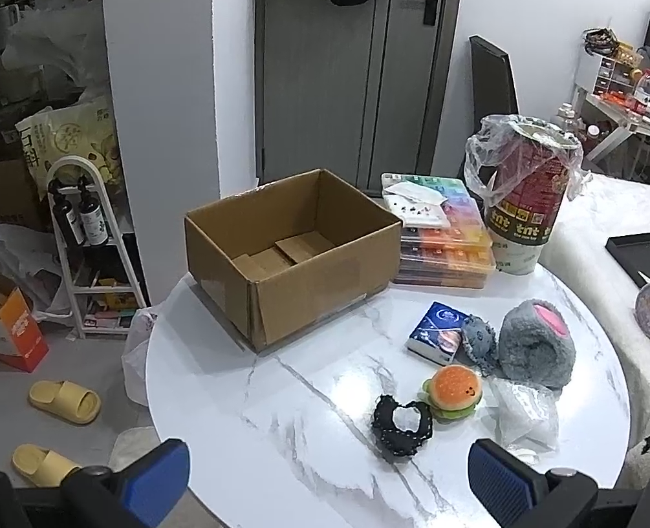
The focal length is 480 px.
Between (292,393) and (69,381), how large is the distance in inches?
44.26

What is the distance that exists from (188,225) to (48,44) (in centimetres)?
96.1

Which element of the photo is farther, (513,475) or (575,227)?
(575,227)

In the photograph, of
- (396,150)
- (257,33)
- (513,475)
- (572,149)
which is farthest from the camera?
(396,150)

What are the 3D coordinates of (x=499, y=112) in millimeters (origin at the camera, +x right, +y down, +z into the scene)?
(644, -583, 1664)

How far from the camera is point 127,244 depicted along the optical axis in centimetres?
127.8

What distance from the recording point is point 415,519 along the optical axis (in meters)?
0.36

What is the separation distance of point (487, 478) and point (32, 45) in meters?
1.42

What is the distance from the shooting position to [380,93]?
6.467 ft

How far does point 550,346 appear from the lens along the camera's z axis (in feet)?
1.49

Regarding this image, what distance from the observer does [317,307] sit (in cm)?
51.1

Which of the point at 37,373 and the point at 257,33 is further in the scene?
the point at 257,33

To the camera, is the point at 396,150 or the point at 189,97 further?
the point at 396,150

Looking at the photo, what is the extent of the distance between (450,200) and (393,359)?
0.28 meters

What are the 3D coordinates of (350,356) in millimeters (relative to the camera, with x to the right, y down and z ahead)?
(27, 99, 510)

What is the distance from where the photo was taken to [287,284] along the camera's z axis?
469 mm

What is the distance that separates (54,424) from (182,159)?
82.0 centimetres

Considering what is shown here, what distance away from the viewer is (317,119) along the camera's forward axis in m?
2.05

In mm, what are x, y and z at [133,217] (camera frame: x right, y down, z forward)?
(-506, -134, 1209)

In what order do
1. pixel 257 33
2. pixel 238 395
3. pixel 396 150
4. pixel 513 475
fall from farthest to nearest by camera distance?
1. pixel 396 150
2. pixel 257 33
3. pixel 238 395
4. pixel 513 475

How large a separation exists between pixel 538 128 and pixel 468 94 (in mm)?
1532

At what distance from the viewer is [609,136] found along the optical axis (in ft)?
5.46

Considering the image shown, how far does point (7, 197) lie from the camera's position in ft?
4.74
